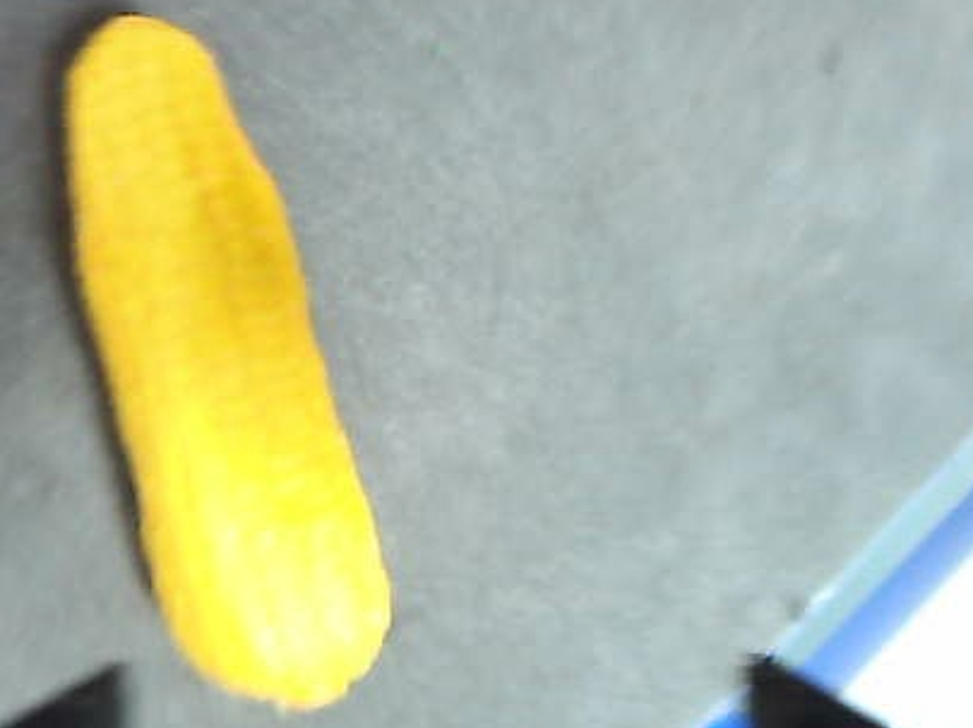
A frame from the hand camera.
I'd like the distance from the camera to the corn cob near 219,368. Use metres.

approx. 0.202 m

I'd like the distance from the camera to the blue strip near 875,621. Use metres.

approx. 0.336 m

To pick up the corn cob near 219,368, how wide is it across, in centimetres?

approx. 4.1 cm

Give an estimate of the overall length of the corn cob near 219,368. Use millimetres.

approx. 137 mm

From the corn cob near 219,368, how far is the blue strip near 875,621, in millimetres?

approx. 229 mm

